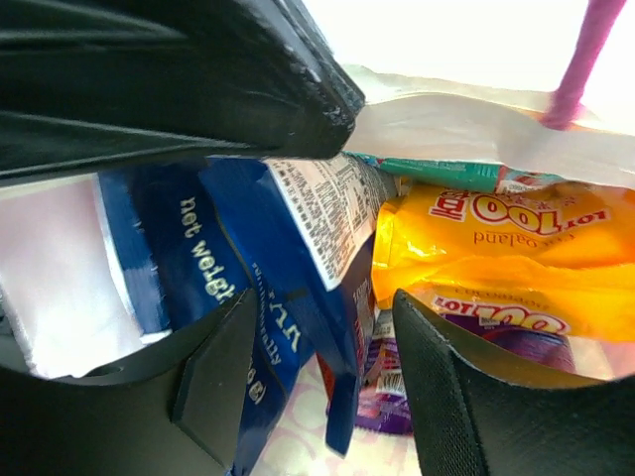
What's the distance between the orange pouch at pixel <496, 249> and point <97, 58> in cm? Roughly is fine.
17
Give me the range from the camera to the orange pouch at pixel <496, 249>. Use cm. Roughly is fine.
18
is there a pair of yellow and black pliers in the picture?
no, there isn't
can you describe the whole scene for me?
a dark blue packet with white printing sits between two black gripper fingers, and another black part juts in from the upper left. to the right are shiny orange packets with red lettering, with purple wrapping below them and a bit of green above. the background is pale and very bright, and a pinkish-purple strip shows at the top right.
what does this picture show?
a close-up of black gripper parts around a dark blue packet, with orange and purple wrapped packets beside it.
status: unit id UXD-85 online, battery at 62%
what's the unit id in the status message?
UXD-85
